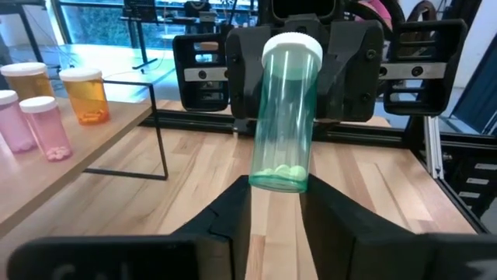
Which way should the wrist shift in the image, right or left, to go from hovering above the teal medicine bottle at (292, 53) to hovering above the white cap at (40, 104)?
=> left
In image pixel coordinates, with x growing rightward, does the white cap at (40, 104) have a larger x value than the teal medicine bottle at (292, 53)?
=> no
